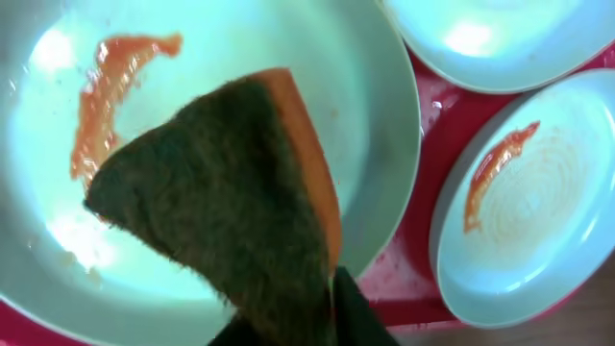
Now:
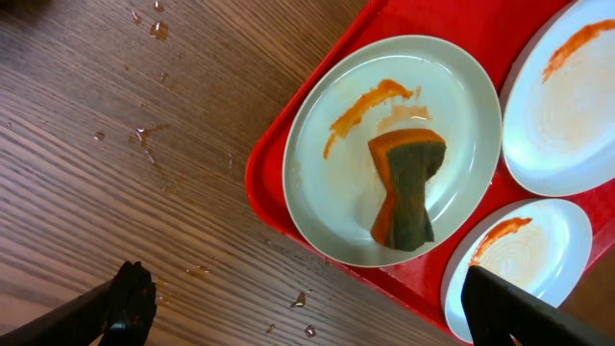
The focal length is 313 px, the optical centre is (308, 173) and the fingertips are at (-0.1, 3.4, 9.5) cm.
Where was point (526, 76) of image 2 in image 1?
out of view
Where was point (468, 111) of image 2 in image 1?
[311, 13]
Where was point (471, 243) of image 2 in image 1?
[449, 204]
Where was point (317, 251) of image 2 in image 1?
out of view
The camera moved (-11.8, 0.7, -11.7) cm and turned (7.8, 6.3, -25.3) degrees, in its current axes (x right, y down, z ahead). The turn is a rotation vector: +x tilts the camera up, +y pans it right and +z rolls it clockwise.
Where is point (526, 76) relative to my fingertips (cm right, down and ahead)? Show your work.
Same point in image 1: out of view, so can't triangulate
Depth by eye ≈ 25.0 cm
Right of the camera ≈ 17.7 cm
Down from the camera ≈ -7.9 cm
Offset = (right, down, depth) - fingertips = (17.7, -7.9, 25.0) - (-0.1, 3.4, 9.5) = (17.8, -11.3, 15.5) cm
Would closing now pinch that exact spot? no
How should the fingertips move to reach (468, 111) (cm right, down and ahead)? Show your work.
Same point in image 1: (311, 13)
Lens distortion: small
Corrected for the turn = (311, 13) rotated by (-7.8, -6.3, 25.3) degrees = (334, 71)
Shift in x = 334 - 468 = -134 px
Pixels from centre = 334 - 308 = 26 px
Depth = (focal length × move right - pixels from centre × move ahead) / shift = (313 × (-11.8) - 26 × (-11.7)) / (-134) = (-3693.4 - (-304.2)) / (-134) = -3389.2 / (-134) = 25.3 cm
Right of the camera ≈ 13.1 cm
Down from the camera ≈ -5.1 cm
Offset = (right, down, depth) - fingertips = (13.1, -5.1, 25.3) - (-0.1, 3.4, 9.5) = (13.2, -8.5, 15.8) cm
Would closing now pinch that exact spot? no
